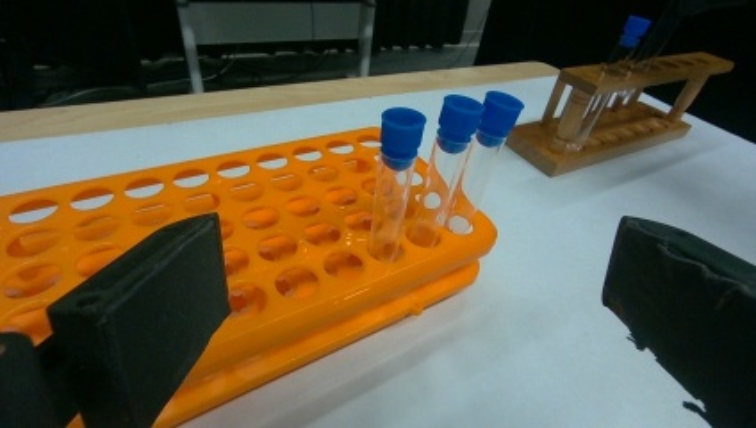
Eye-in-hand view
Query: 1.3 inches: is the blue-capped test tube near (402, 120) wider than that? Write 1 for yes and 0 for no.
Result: 0
